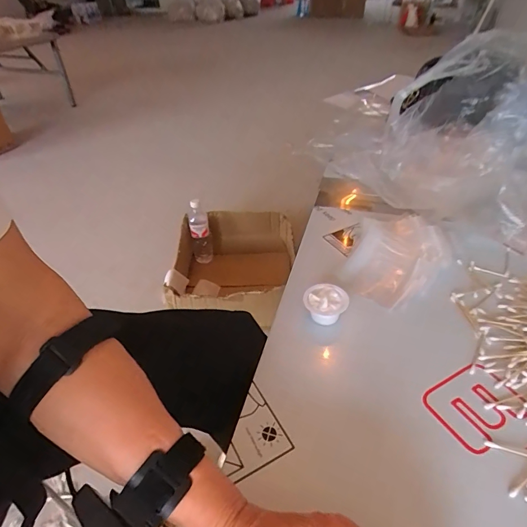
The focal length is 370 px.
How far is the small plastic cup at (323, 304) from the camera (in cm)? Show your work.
Opposite edges: (303, 303), (349, 303)
Physical size ≈ 5.8 cm
Size in pixels = 349 − 303 = 46 px
Distance = focal length × physical size ÷ size in pixels = 370 × 5.8 ÷ 46 = 46.7 cm
